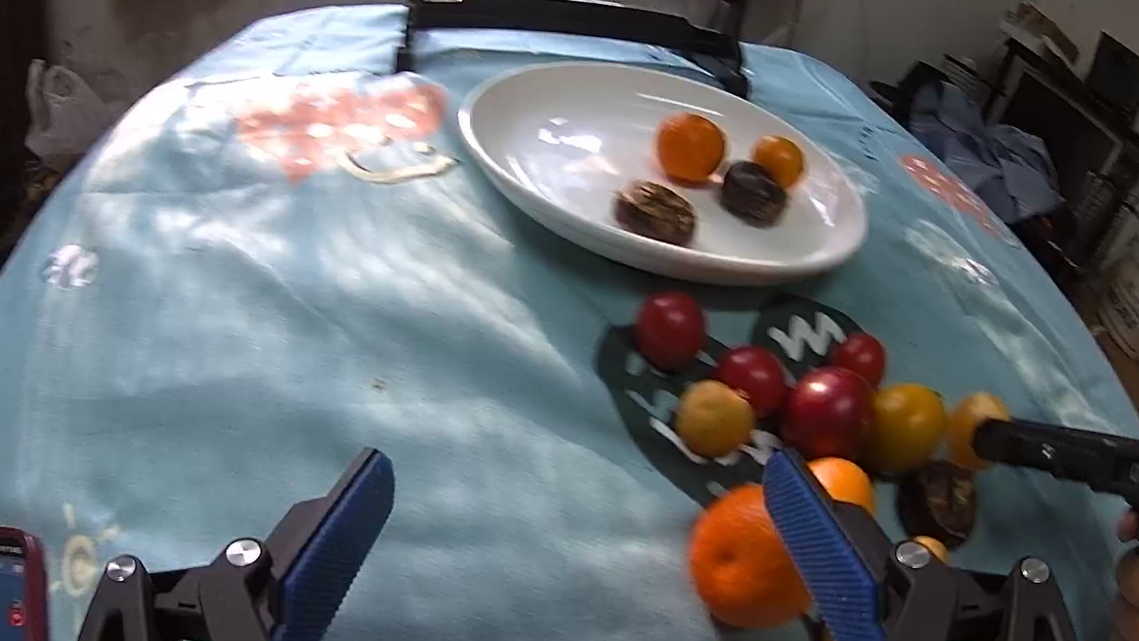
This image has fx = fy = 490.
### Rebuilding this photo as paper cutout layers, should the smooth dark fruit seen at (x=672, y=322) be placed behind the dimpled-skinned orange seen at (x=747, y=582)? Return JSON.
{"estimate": "yes"}

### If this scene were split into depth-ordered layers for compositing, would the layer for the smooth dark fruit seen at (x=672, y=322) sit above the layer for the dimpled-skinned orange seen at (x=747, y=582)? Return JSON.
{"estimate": "no"}

